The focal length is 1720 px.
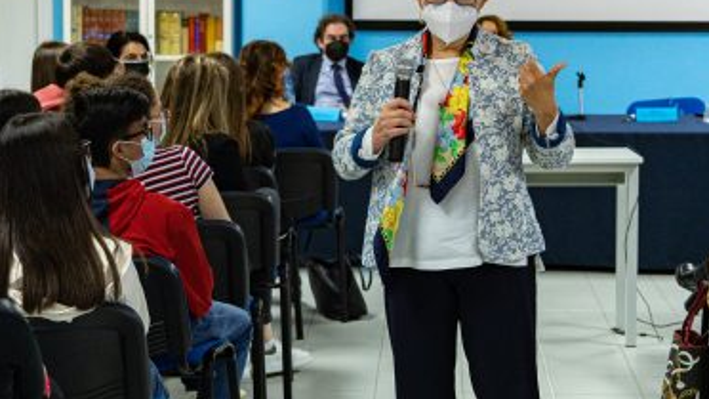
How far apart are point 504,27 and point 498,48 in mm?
4043

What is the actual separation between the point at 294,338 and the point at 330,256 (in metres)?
1.64

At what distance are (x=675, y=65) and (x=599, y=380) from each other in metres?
4.30

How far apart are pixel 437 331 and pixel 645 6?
653 cm

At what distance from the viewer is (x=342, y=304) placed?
7373 mm

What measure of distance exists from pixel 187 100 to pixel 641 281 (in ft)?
10.9

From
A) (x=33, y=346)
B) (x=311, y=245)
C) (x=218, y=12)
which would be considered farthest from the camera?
(x=218, y=12)

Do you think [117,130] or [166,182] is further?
[166,182]

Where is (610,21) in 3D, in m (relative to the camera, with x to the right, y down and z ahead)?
(1.53, -1.05, 10.26)

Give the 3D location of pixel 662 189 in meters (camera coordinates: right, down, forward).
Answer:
(1.51, -0.05, 8.43)

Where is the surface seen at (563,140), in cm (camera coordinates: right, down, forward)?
(48, -14, 394)

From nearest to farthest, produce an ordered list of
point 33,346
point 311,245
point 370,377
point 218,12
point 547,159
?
point 33,346 → point 547,159 → point 370,377 → point 311,245 → point 218,12

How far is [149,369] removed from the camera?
3.68m

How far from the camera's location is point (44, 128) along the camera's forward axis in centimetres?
353

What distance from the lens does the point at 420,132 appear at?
3.97 metres

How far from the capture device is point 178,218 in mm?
4381

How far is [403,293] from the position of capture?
4.03 metres

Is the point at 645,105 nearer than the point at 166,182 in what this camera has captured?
No

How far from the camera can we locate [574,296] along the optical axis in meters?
8.04

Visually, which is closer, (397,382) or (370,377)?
(397,382)

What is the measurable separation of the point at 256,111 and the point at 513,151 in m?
2.95

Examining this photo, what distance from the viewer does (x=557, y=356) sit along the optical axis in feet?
22.3

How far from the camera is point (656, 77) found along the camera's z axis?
10.3 meters
